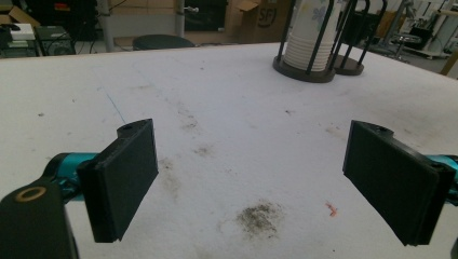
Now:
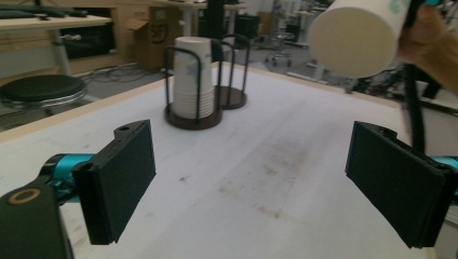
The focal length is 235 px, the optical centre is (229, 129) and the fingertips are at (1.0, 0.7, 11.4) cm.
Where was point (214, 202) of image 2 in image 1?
[318, 136]
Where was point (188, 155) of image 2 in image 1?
[294, 97]
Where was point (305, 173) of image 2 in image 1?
[435, 146]
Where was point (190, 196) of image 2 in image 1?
[294, 126]
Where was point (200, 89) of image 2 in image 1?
[321, 37]
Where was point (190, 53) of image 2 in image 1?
out of view
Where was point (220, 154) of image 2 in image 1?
[329, 105]
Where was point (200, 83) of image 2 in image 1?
[323, 31]
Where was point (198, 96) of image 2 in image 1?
[317, 45]
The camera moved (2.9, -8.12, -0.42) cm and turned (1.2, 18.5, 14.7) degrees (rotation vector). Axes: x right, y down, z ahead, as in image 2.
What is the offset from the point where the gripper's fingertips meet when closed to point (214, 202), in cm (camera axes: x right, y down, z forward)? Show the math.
Match in image 1: (318, 136)
Lens distortion: small
Without the rotation = (318, 136) rotated by (-1.2, -18.5, -14.7) degrees = (239, 128)
Parallax in y = 128 − 202 = -74 px
Pixels from centre = 128 − 129 = -1 px
Depth = (focal length × move down − pixels from centre × move ahead) ÷ parallax = (235 × (-8.12) − (-1) × (-0.42)) ÷ (-74) = (-1908.2 − 0.42) ÷ (-74) = -1908.62 ÷ (-74) = 25.8 cm
Right of the camera = (x − centre x) × depth ÷ focal length = (214 − 229) × 25.8 ÷ 235 = -1.6 cm
Down from the camera = (y − centre y) × depth ÷ focal length = (202 − 129) × 25.8 ÷ 235 = 8.0 cm
Offset = (right, down, depth) − fingertips = (-1.6, 8.0, 25.8) − (1.0, 0.7, 11.4) = (-2.6, 7.3, 14.4) cm
Between the fingers? no
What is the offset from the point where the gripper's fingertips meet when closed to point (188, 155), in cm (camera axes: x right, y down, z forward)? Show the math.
Match in image 1: (294, 97)
Lens distortion: small
Without the rotation = (294, 97) rotated by (-1.2, -18.5, -14.7) degrees = (208, 97)
Parallax in y = 97 − 155 = -58 px
Pixels from centre = 97 − 129 = -32 px
Depth = (focal length × move down − pixels from centre × move ahead) ÷ parallax = (235 × (-8.12) − (-32) × (-0.42)) ÷ (-58) = (-1908.2 − 13.44) ÷ (-58) = -1921.64 ÷ (-58) = 33.1 cm
Right of the camera = (x − centre x) × depth ÷ focal length = (188 − 229) × 33.1 ÷ 235 = -5.8 cm
Down from the camera = (y − centre y) × depth ÷ focal length = (155 − 129) × 33.1 ÷ 235 = 3.7 cm
Offset = (right, down, depth) − fingertips = (-5.8, 3.7, 33.1) − (1.0, 0.7, 11.4) = (-6.8, 3.0, 21.7) cm
Between the fingers? no
